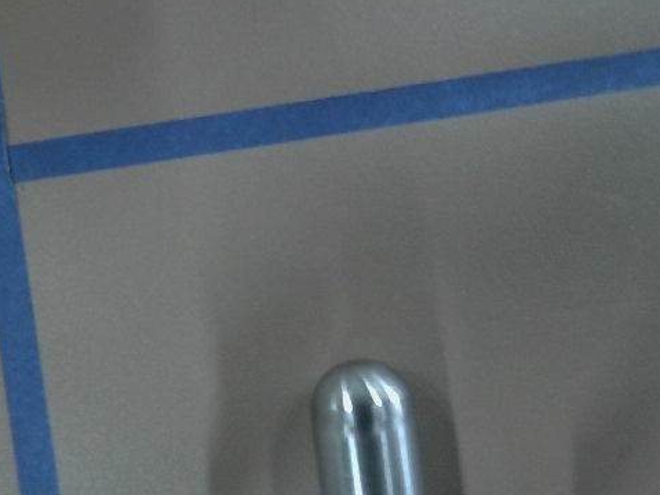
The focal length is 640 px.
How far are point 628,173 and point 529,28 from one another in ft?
0.149

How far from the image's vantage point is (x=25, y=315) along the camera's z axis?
6.34 inches

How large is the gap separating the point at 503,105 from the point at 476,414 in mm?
80

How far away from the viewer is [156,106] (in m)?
0.162

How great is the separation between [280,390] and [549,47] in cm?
11.2

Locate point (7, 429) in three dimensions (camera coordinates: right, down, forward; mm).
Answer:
(-82, 46, 161)

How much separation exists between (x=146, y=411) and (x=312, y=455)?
0.143 ft

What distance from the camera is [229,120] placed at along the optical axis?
0.535ft

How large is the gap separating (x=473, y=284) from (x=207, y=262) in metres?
0.068

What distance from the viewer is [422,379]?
166 mm

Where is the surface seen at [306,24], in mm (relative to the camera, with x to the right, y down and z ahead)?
(-6, -57, 164)

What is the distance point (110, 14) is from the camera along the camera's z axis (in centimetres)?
16.1

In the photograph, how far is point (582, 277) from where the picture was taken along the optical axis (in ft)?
0.551

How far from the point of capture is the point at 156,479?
0.163 m

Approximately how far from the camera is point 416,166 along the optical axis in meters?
0.165

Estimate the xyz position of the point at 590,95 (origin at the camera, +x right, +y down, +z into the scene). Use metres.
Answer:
(0.067, -0.039, 0.167)

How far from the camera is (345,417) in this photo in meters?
0.148

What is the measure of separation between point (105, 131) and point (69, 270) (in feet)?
0.121
